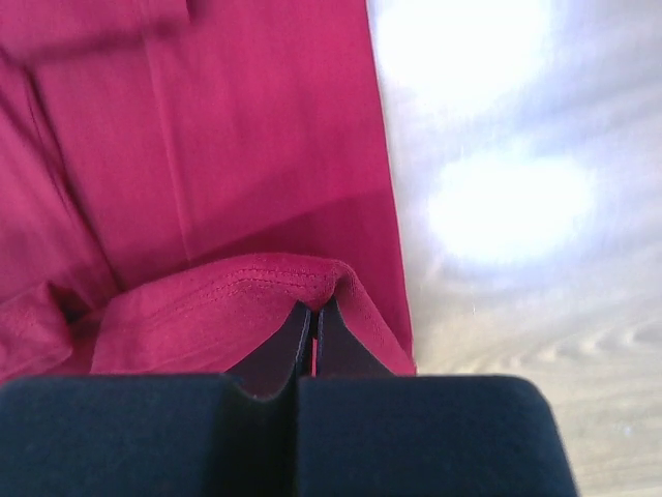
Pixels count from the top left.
Looking at this photo, what's the depth of the point at [503, 213]? Report lengths in inches. Number only.
Answer:
8.2
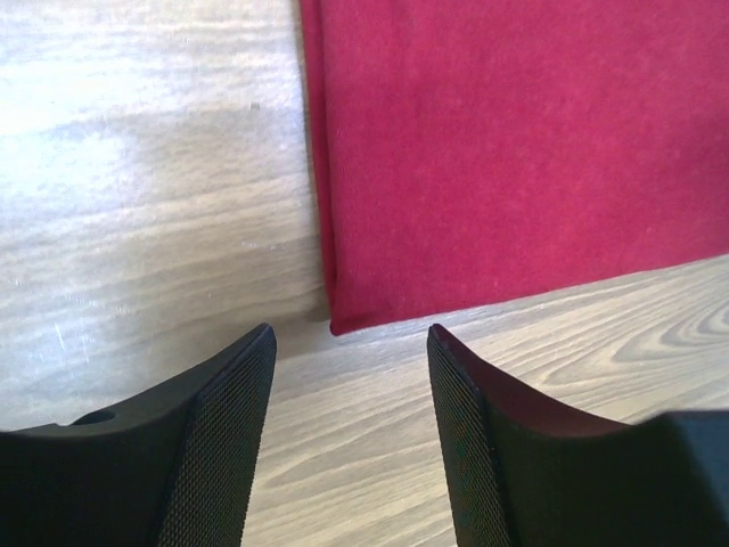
Looking at this photo, what's the depth of the point at [365, 397]? Report lengths in inches. Number only.
Answer:
7.5
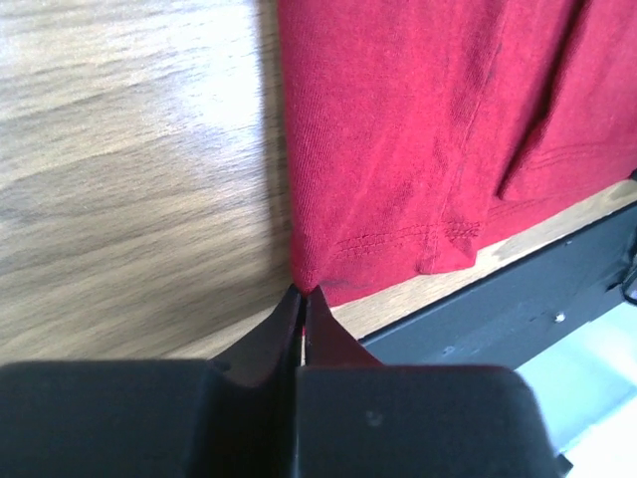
Looking at this photo, what's the depth of the point at [147, 189]? Report lengths in inches. Number only.
Answer:
4.2
